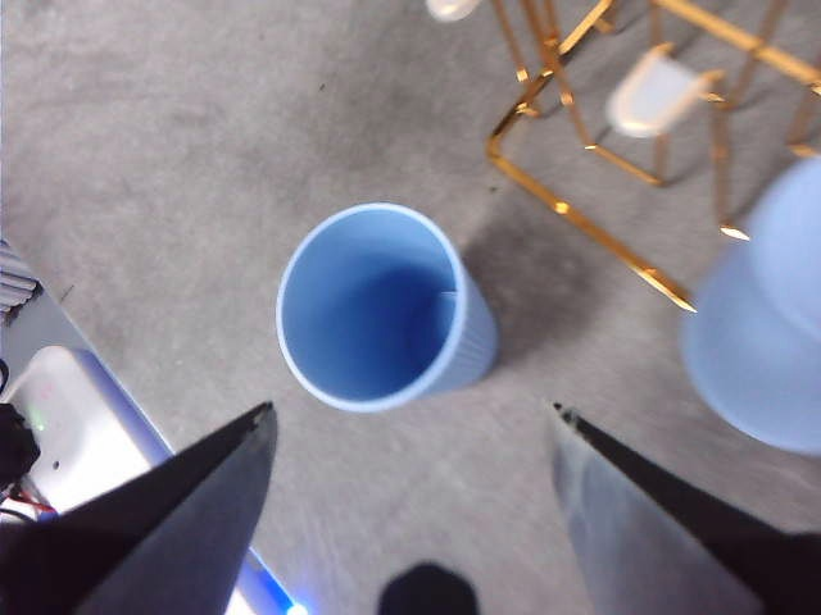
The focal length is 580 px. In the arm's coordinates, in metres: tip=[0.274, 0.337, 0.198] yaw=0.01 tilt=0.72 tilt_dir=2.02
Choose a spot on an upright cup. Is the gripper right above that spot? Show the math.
Upright cup: at (379, 309)
Where the gripper would land: (537, 443)
Gap right in the image: about -0.071 m
Gap up in the image: about 0.067 m
Image right, in the arm's axes = (cos(yaw), sin(yaw)) = (cos(0.01), sin(0.01)) = (1.000, 0.010)
Image up, in the arm's axes = (-sin(yaw), cos(yaw)) = (-0.010, 1.000)
Move = gap right * image right + gap up * image up = -0.071 * (1.000, 0.010) + 0.067 * (-0.010, 1.000) = (-0.072, 0.066) m
Goal = tip + move = (0.274, 0.337) + (-0.072, 0.066) = (0.202, 0.403) m
Distance to move = sqrt((-0.072)^2 + 0.066^2) = 0.098 m
Lined up (within 0.02 m)? 0.098 >= 0.02, so no
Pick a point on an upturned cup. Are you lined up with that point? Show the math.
Upturned cup: at (770, 333)
Where the gripper would land: (537, 443)
Gap right in the image: about 0.084 m
Gap up in the image: about 0.026 m
Image right, in the arm's axes = (cos(yaw), sin(yaw)) = (cos(0.01), sin(0.01)) = (1.000, 0.010)
Image up, in the arm's axes = (-sin(yaw), cos(yaw)) = (-0.010, 1.000)
Move = gap right * image right + gap up * image up = 0.084 * (1.000, 0.010) + 0.026 * (-0.010, 1.000) = (0.084, 0.027) m
Goal = tip + move = (0.274, 0.337) + (0.084, 0.027) = (0.358, 0.364) m
Distance to move = sqrt(0.084^2 + 0.027^2) = 0.088 m
Lined up (within 0.02 m)? 0.088 >= 0.02, so no
